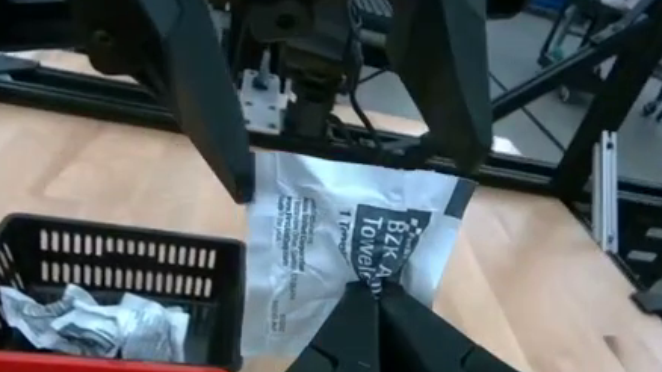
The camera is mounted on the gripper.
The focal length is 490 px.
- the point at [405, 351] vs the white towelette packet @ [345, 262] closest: The point at [405, 351]
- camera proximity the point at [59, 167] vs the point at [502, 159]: The point at [59, 167]
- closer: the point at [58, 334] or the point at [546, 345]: The point at [58, 334]
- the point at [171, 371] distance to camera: 24 centimetres
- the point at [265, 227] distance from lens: 11 centimetres
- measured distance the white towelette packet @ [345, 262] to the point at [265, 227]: 2 centimetres
